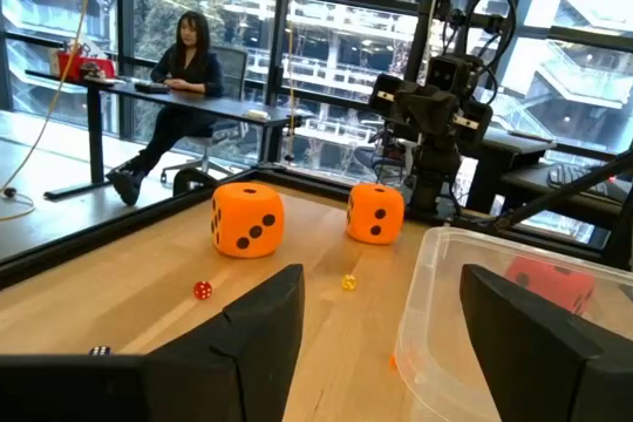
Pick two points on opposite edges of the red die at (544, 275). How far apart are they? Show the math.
True size ≈ 6.1 cm
Edge pixels: (514, 260), (590, 298)
Size in the image = sqrt((590 - 514)^2 + (298 - 260)^2) = 85 px
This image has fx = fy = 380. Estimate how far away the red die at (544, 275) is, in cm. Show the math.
Depth = focal length * true size / size in the image = 380 * 6.1 / 85 = 27.3 cm
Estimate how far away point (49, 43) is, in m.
3.42
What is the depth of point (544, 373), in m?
0.07
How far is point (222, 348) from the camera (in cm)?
6.1
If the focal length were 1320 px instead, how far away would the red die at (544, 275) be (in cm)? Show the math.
Depth = focal length * true size / size in the image = 1320 * 6.1 / 85 = 94.7 cm
